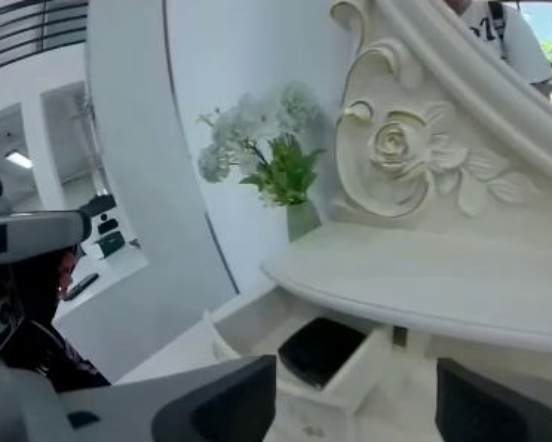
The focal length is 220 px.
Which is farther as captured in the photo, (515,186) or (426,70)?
(426,70)

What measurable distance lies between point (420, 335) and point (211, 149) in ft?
0.92

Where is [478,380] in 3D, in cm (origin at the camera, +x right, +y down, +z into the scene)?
(5.8, 4.9, 3.9)

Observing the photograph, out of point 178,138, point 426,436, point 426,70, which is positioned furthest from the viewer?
point 178,138

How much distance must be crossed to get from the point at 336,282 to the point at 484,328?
0.382 feet

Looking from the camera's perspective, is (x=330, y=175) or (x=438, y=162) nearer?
(x=438, y=162)

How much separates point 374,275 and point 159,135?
0.78m

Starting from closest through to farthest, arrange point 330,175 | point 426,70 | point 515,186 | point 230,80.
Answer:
1. point 515,186
2. point 426,70
3. point 330,175
4. point 230,80

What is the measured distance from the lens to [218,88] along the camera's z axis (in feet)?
1.65

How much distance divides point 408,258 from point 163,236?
0.76 meters

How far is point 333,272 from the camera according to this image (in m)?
0.19

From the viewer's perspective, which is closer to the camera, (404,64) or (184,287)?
(404,64)

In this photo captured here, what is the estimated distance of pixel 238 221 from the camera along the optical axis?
0.67m

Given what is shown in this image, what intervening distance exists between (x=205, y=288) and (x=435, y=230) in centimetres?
82.2

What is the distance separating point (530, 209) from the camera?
0.370 ft

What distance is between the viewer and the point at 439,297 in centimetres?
11.7

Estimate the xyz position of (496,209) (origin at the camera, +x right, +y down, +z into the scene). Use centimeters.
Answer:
(19.4, -1.7, 13.9)

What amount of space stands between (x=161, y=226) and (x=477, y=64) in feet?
2.73

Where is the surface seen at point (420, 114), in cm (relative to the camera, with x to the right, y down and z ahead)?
(12.5, -10.4, 17.0)

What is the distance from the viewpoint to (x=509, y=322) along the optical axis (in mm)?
74

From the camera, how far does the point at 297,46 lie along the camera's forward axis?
11.98 inches

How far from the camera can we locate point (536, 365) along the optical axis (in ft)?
0.27

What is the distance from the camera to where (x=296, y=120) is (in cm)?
23.6
